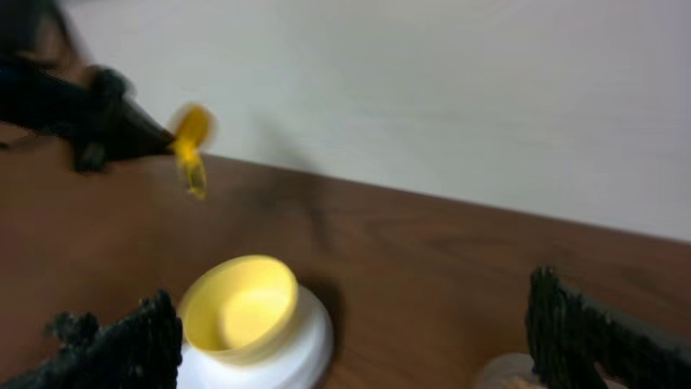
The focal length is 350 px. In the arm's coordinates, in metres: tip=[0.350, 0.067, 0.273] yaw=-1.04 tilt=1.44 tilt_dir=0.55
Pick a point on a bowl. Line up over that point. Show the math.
Bowl: at (235, 309)
Going straight down, the gripper lands: below the image
Gap right in the image ≈ -0.156 m
Gap up in the image ≈ 0.206 m
Image right, in the arm's axes = (cos(yaw), sin(yaw)) = (cos(-1.04), sin(-1.04)) = (0.506, -0.862)
Image up, in the arm's axes = (-sin(yaw), cos(yaw)) = (0.862, 0.506)
Move = gap right · image right + gap up · image up = -0.156 · (0.506, -0.862) + 0.206 · (0.862, 0.506) = (0.099, 0.239) m
Target = tip + move = (0.350, 0.067) + (0.099, 0.239) = (0.449, 0.306) m
Distance to move = √(0.099² + 0.239²) = 0.259 m
Lined up before the move (within 0.02 m)? 0.259 ≥ 0.02, so no
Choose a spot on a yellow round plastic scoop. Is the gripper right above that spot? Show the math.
Yellow round plastic scoop: at (195, 123)
Going straight down, the gripper lands: below the image
Gap right in the image ≈ -0.185 m
Gap up in the image ≈ 0.335 m
Image right, in the arm's axes = (cos(yaw), sin(yaw)) = (cos(-1.04), sin(-1.04)) = (0.506, -0.862)
Image up, in the arm's axes = (-sin(yaw), cos(yaw)) = (0.862, 0.506)
Move = gap right · image right + gap up · image up = -0.185 · (0.506, -0.862) + 0.335 · (0.862, 0.506) = (0.195, 0.329) m
Target = tip + move = (0.350, 0.067) + (0.195, 0.329) = (0.545, 0.396) m
Distance to move = √(0.195² + 0.329²) = 0.382 m
Lined up (within 0.02 m)? 0.382 ≥ 0.02, so no
